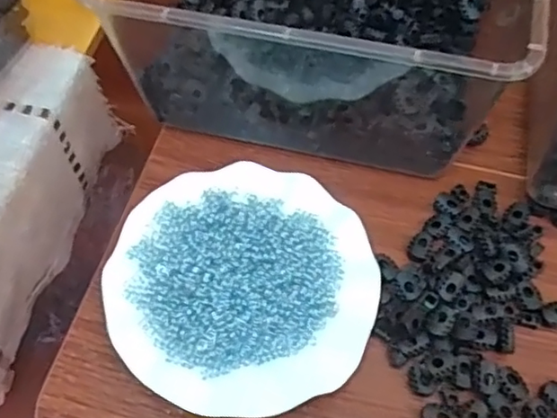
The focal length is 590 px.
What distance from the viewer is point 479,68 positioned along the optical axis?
1.127 feet

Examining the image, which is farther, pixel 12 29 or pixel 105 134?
pixel 105 134

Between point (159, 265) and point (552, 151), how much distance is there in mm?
298

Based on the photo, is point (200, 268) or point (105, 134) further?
point (105, 134)

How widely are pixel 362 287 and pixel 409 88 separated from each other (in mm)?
151

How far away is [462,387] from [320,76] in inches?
10.54

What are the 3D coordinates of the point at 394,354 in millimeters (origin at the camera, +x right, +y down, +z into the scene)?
(79, 99, 401)

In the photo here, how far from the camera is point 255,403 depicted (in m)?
0.369

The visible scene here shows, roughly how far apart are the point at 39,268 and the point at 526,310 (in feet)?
1.437

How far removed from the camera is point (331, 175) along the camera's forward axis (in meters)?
0.481

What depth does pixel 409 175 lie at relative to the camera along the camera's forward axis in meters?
0.482

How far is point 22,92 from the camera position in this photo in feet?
1.831

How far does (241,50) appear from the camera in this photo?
493 mm

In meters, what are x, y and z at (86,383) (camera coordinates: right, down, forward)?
(-0.131, 0.119, 0.398)

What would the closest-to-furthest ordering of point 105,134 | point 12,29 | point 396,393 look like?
point 396,393, point 12,29, point 105,134

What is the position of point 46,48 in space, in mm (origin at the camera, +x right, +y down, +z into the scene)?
(-230, -158, 584)

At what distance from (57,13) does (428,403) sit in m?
0.484

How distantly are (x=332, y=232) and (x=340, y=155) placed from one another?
2.88 inches

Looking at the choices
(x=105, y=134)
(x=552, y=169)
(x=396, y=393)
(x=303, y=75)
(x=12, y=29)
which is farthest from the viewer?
(x=105, y=134)

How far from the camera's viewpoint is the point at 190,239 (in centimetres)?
42.5

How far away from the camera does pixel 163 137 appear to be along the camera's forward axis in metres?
0.504

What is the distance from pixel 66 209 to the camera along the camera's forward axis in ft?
1.967
